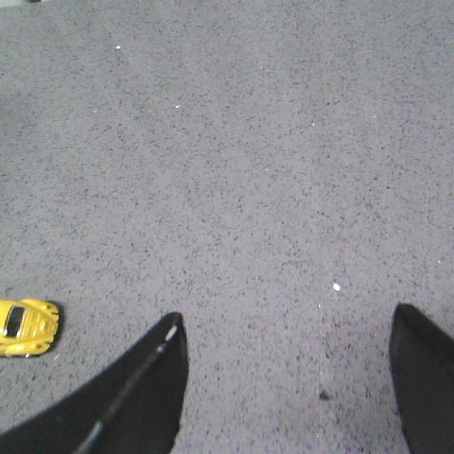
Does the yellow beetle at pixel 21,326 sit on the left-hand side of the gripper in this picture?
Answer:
Yes
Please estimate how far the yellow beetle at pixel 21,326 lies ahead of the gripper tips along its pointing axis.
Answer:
0.217 metres
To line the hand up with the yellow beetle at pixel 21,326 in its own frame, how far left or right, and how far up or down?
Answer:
Left: 0.210 metres / down: 0.138 metres
